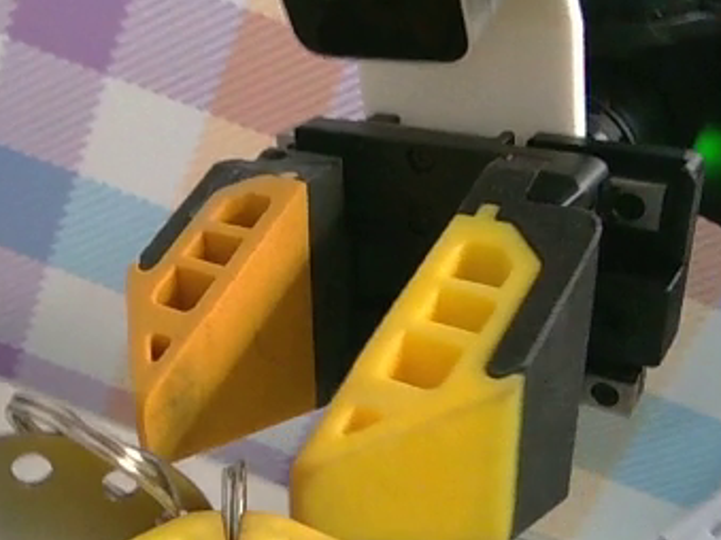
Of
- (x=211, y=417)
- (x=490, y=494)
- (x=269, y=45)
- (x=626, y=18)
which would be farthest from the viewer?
(x=269, y=45)

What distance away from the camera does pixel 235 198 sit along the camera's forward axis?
0.580ft

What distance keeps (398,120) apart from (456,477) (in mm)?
98

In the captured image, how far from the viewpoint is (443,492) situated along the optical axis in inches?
5.40

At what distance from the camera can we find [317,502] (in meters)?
0.131

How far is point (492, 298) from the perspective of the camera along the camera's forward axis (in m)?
0.147

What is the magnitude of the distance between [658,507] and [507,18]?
70.9 centimetres

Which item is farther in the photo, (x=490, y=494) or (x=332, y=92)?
(x=332, y=92)

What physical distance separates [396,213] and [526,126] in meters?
0.034

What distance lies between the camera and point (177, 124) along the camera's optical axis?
0.668 metres

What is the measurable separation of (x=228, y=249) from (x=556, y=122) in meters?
0.076

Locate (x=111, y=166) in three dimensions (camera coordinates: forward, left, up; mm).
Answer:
(677, 208, 87)

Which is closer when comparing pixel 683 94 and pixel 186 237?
pixel 186 237

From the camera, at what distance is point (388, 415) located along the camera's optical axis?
134 millimetres

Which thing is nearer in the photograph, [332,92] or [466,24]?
[466,24]

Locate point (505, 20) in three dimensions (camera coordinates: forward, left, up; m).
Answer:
(0.176, -0.029, 0.051)

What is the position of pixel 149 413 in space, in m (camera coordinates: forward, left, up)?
(0.144, 0.037, -0.025)

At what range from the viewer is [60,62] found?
2.124 feet

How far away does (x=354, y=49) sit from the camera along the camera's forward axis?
0.178m

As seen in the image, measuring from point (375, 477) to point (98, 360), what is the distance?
0.646m

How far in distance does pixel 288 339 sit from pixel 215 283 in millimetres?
29

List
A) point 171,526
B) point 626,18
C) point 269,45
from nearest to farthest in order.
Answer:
1. point 171,526
2. point 626,18
3. point 269,45

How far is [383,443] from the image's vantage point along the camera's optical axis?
0.428 ft
